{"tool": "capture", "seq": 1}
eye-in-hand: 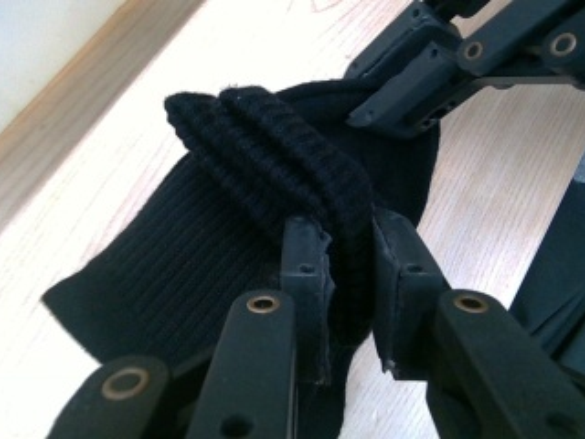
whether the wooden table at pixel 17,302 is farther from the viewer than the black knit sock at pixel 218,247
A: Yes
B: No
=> A
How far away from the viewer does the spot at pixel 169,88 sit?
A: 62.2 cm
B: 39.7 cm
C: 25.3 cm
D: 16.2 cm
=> D
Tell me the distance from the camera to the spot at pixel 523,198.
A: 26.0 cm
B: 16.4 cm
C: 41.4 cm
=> B
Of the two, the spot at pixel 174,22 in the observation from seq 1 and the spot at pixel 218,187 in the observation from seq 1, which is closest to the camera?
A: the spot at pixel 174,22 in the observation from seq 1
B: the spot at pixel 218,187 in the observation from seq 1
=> B
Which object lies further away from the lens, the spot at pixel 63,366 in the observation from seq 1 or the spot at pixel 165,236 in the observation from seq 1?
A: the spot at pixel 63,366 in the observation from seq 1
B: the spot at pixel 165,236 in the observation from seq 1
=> A
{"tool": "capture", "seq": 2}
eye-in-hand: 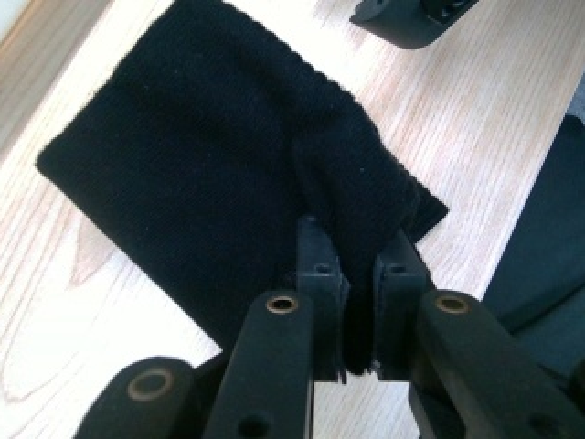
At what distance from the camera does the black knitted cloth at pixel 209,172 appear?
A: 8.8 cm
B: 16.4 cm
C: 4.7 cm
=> A
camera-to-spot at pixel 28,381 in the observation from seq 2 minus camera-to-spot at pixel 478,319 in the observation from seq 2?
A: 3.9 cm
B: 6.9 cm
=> B
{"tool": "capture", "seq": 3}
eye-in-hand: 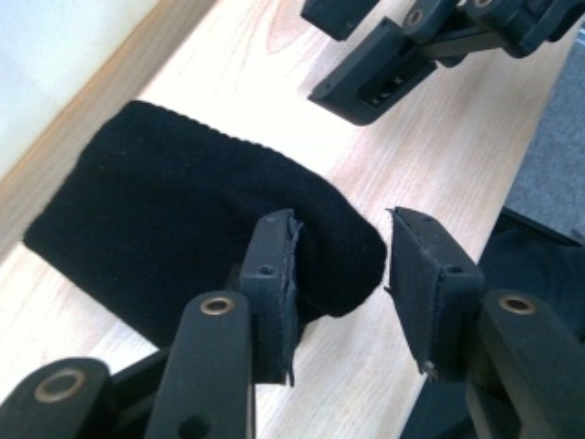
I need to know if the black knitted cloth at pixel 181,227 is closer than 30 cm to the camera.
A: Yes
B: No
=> A
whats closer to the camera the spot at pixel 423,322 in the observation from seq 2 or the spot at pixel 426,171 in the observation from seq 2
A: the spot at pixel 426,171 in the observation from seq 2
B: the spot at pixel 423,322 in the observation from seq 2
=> B
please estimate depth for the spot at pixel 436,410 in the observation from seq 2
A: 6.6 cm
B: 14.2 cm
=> A
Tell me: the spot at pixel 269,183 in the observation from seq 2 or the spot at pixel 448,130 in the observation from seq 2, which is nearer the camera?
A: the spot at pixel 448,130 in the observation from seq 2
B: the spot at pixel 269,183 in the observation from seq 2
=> B
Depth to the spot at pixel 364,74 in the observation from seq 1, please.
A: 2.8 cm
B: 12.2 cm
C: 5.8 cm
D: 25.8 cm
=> B
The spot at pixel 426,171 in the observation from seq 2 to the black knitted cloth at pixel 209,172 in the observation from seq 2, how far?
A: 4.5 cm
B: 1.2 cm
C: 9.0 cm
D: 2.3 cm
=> C
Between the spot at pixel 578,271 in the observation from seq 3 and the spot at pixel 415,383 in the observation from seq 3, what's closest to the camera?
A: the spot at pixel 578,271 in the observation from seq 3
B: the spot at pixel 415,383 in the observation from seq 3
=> B
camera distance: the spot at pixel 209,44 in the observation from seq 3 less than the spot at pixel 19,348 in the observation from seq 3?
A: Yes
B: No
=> B
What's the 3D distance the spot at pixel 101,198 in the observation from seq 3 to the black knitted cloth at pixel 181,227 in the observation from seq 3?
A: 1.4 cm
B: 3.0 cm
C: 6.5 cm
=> B
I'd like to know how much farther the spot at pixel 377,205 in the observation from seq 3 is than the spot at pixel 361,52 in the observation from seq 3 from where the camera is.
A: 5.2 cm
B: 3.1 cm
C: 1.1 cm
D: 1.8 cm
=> A
